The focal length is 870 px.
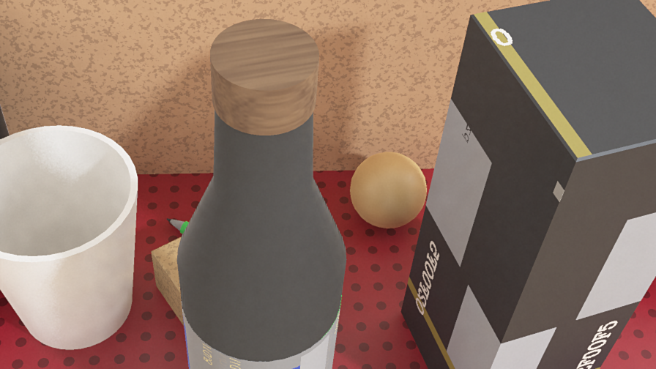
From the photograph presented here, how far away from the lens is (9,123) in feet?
1.549

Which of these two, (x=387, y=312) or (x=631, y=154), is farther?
(x=387, y=312)

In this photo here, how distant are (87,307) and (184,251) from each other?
0.413ft

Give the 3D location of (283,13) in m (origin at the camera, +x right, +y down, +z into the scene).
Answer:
(-0.022, -0.085, 0.432)

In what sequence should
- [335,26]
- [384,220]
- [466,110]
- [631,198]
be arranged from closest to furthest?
[631,198] → [466,110] → [335,26] → [384,220]

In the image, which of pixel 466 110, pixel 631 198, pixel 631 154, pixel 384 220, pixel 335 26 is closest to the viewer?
pixel 631 154

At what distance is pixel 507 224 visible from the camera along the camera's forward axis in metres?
0.321

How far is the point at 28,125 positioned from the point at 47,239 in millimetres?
69

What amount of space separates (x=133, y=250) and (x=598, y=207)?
222 millimetres

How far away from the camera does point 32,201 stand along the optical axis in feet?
1.405

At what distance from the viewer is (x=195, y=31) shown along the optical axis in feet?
1.428

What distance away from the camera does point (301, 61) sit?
23.8cm

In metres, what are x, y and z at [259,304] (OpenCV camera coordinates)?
(-0.022, 0.039, 0.285)

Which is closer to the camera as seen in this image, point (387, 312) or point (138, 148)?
point (387, 312)

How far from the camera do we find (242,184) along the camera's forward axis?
0.259m

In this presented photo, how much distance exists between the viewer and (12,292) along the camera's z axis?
38.8 centimetres

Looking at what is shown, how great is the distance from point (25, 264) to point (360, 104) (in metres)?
0.205

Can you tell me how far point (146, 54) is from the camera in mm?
444

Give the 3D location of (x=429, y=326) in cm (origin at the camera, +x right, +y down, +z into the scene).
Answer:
(4.9, 6.9, 42.3)

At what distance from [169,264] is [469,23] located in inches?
7.91

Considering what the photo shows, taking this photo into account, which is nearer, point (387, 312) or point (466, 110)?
point (466, 110)

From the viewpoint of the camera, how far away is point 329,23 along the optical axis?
43.9 centimetres

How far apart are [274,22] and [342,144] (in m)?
0.261
